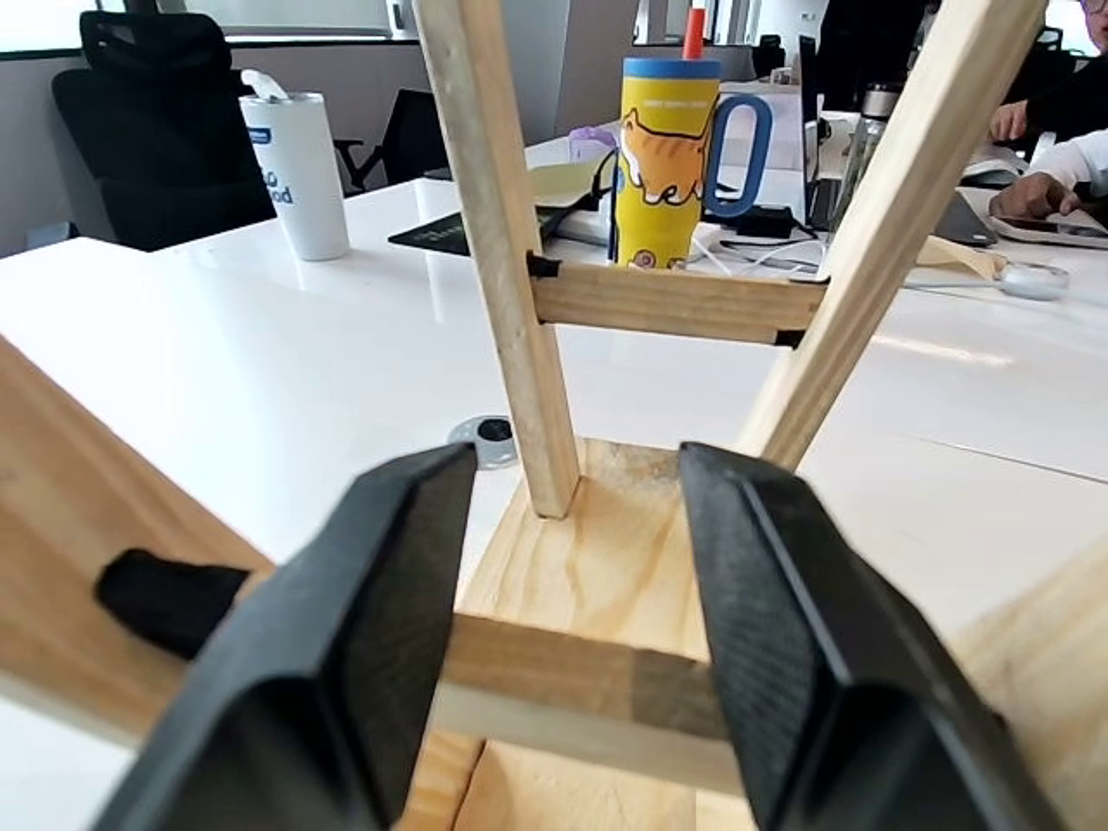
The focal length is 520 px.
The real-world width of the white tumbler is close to 83 millimetres.
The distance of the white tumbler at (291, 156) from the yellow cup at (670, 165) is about 417 millimetres.
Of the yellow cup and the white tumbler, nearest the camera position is the yellow cup.
